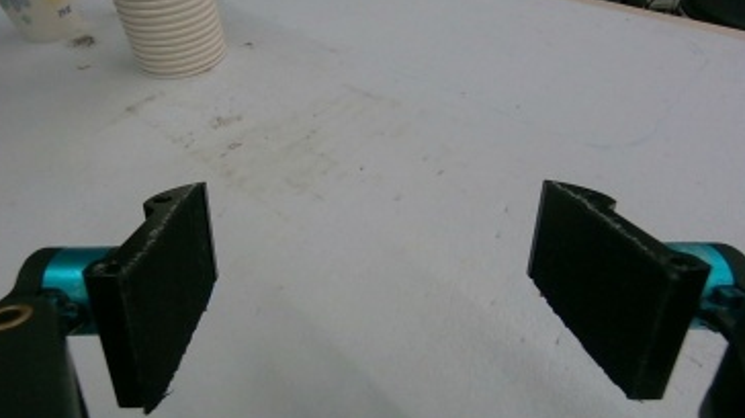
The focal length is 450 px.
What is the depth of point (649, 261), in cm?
7.6
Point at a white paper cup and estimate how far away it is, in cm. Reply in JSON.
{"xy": [170, 15], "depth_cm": 31.4}
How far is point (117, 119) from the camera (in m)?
0.306
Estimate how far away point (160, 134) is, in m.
0.291
